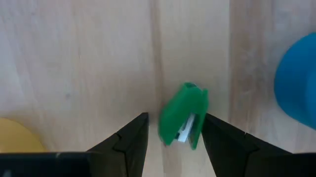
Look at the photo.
Distance, please: fingertips to the small green staple remover at (185, 105). (Unit: cm) Tell me briefly. -> The small green staple remover at (185, 105) is located 1.9 centimeters from the end effector's fingertips.
